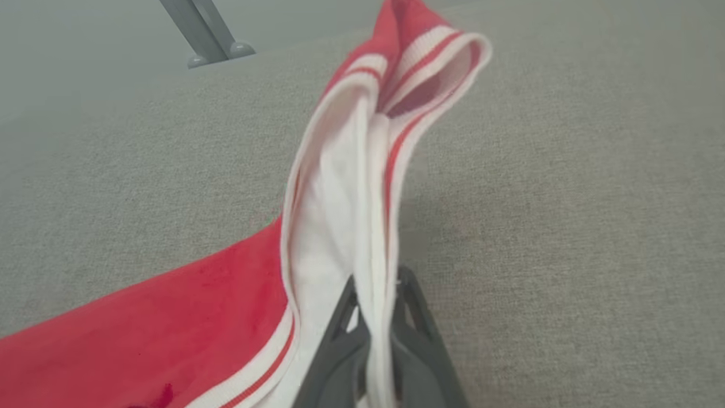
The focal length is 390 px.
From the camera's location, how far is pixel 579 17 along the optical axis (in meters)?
0.262

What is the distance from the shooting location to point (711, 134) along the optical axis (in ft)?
0.578

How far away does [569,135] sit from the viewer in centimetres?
19.6

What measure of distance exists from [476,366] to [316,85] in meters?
0.213

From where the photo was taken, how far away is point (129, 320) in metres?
0.183

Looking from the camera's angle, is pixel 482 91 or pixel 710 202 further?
pixel 482 91

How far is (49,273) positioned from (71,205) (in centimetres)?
5.4

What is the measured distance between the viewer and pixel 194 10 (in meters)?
0.601

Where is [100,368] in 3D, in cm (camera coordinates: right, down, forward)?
(-11.8, 7.4, 17.1)

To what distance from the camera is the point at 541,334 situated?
14.2cm

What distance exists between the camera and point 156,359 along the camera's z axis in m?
0.168

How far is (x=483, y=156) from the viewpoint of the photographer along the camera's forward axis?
0.659 feet

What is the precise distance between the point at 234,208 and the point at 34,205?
165 millimetres

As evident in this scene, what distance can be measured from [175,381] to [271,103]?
0.187m

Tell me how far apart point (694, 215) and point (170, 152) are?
0.291 metres

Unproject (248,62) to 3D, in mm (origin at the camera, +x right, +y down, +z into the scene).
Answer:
(-92, -114, 336)

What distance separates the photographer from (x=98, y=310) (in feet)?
0.631

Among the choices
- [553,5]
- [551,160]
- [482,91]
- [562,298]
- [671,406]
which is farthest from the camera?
[553,5]

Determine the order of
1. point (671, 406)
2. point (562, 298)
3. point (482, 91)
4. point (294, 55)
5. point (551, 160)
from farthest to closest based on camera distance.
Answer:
1. point (294, 55)
2. point (482, 91)
3. point (551, 160)
4. point (562, 298)
5. point (671, 406)

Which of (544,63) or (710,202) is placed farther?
(544,63)

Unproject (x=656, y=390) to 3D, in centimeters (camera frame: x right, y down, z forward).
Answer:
(10.0, 6.3, 12.2)

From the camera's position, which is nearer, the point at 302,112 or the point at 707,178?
the point at 707,178

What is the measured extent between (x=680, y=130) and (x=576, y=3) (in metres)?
0.137
